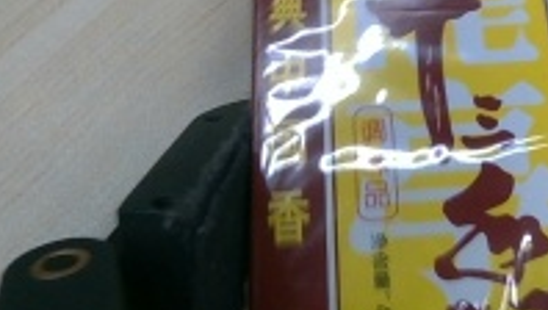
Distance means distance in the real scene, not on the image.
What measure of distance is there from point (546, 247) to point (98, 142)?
0.086 m

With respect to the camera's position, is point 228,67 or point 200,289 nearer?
point 200,289

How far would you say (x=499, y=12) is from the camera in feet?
0.261

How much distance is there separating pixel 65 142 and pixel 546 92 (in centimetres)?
9.0

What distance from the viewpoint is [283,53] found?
0.275ft

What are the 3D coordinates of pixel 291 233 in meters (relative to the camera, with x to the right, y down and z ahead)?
(0.003, 0.010, 0.077)

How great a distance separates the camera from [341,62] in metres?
0.082

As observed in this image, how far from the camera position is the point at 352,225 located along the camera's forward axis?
7.6 cm

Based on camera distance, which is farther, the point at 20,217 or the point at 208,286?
the point at 20,217

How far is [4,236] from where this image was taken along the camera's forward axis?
12.1cm

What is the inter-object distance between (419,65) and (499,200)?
0.070 feet

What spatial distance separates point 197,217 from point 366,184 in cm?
2.2

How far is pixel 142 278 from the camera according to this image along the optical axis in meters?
0.069

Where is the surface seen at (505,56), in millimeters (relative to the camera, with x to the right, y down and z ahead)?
(32, -13, 78)

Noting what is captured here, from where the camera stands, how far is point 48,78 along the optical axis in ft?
0.423

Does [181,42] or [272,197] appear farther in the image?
[181,42]

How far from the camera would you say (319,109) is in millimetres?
81

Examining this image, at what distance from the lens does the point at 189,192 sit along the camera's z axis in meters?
0.070

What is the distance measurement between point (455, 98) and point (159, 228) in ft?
0.132

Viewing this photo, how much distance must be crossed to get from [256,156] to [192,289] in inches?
0.79

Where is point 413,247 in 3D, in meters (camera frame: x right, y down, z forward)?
(0.017, 0.011, 0.073)
